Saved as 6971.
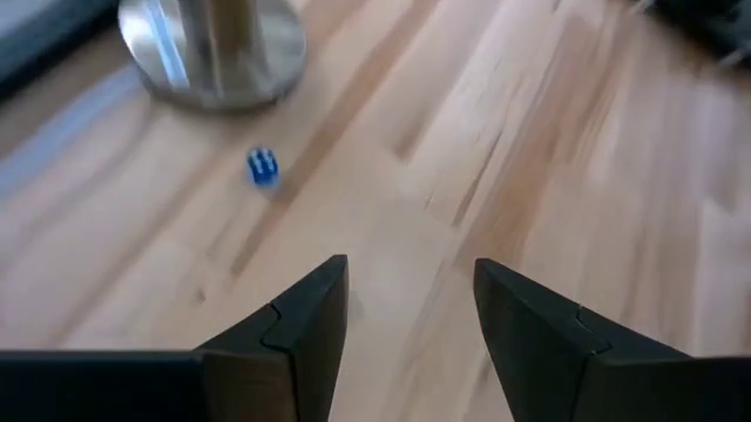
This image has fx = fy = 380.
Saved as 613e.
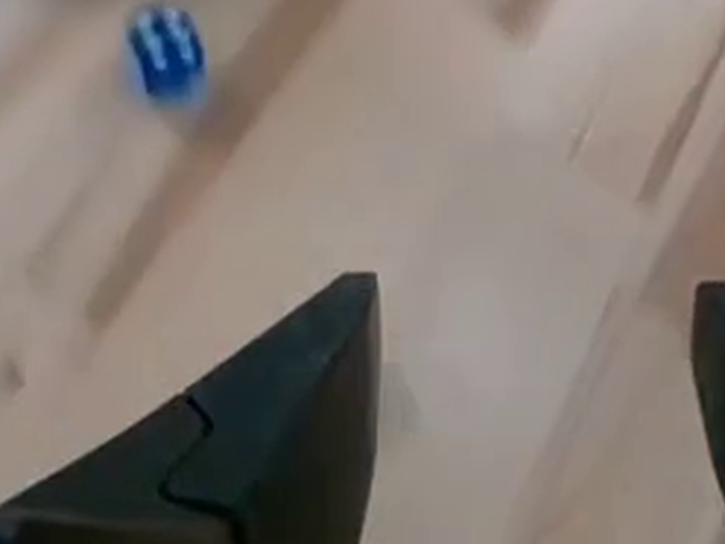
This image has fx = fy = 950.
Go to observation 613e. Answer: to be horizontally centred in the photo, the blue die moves right.
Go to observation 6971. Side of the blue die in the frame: left.
